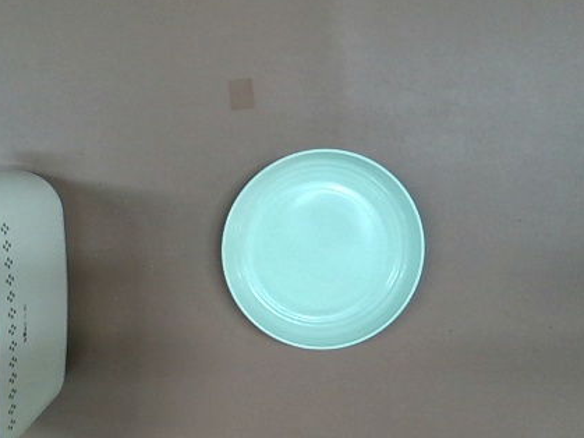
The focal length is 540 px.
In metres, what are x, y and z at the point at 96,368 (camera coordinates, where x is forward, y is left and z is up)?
(0.547, 0.207, -0.159)

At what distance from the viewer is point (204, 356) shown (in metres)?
0.556

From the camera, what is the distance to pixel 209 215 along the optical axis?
0.548 meters

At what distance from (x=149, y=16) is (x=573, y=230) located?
479mm

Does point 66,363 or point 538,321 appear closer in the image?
point 66,363

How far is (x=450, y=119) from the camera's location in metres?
0.564

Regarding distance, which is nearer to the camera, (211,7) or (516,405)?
(211,7)

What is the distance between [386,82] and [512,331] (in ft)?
0.946

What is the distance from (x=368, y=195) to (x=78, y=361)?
0.347 m

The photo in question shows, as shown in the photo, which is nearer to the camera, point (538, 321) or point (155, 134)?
point (155, 134)

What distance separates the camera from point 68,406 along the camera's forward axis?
0.547m

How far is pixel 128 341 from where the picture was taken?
54.8 cm

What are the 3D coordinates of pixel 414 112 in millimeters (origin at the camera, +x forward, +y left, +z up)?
(561, -120, 105)

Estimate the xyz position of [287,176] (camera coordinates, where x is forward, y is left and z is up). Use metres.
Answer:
(0.537, 0.005, 0.041)

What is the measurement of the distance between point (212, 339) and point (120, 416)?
13.2 centimetres

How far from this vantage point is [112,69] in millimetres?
531

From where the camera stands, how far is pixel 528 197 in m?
0.576

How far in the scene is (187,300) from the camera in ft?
1.809

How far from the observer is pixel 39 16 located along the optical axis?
521 mm

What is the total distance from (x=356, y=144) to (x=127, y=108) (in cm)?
23.2

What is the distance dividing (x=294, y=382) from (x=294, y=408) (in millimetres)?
28
